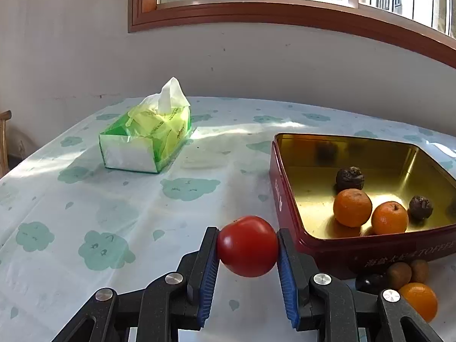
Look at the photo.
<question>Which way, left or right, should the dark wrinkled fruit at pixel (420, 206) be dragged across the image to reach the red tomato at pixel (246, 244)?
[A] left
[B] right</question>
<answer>A</answer>
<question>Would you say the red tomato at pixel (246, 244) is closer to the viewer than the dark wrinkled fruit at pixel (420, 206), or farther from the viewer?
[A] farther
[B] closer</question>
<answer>B</answer>
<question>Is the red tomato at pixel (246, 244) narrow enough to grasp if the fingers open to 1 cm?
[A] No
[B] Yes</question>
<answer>A</answer>
